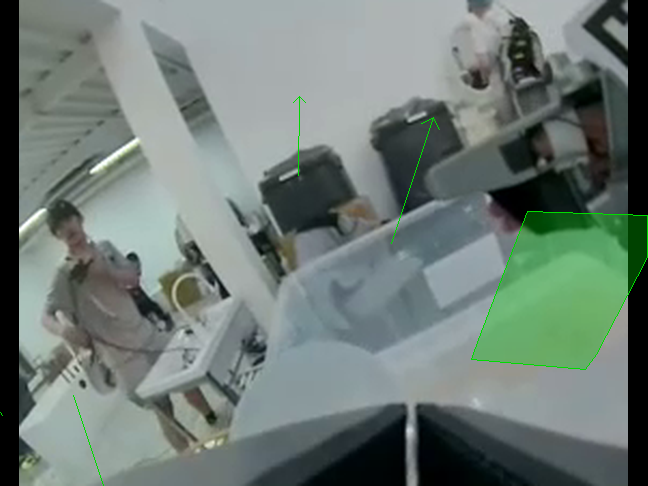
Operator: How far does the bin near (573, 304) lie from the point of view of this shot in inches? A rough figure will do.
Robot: The depth is 20 inches.
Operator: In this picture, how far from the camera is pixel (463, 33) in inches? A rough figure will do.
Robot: I'd estimate 98 inches.
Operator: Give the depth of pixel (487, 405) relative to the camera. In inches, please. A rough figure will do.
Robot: Depth: 18 inches.
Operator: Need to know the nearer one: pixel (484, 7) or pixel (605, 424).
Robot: Going with pixel (605, 424).
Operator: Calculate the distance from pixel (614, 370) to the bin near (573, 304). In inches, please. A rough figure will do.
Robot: Just about 7 inches.
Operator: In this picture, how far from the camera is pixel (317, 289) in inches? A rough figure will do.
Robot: I'd estimate 23 inches.
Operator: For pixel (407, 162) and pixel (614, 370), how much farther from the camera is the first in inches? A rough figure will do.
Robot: Estimated 69 inches.
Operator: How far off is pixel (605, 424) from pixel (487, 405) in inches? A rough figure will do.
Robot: Around 8 inches, point to point.
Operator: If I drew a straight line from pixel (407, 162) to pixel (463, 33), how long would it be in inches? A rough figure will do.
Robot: Roughly 63 inches in a straight line.
